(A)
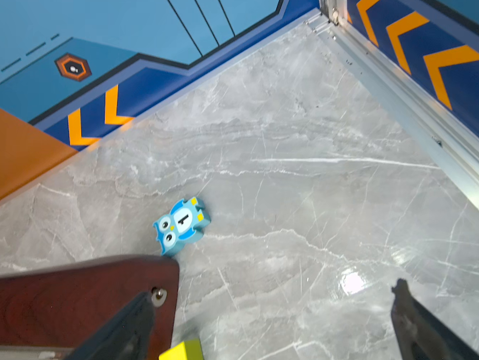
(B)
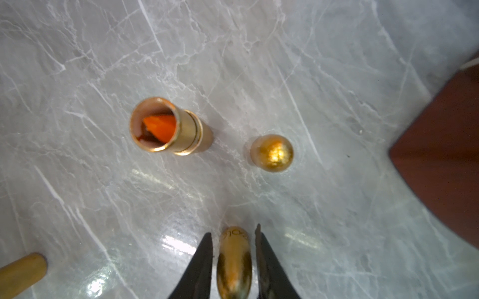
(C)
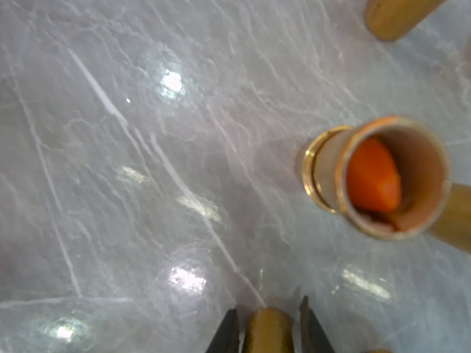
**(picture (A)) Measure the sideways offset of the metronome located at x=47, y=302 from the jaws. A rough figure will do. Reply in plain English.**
Probably 16 cm to the left.

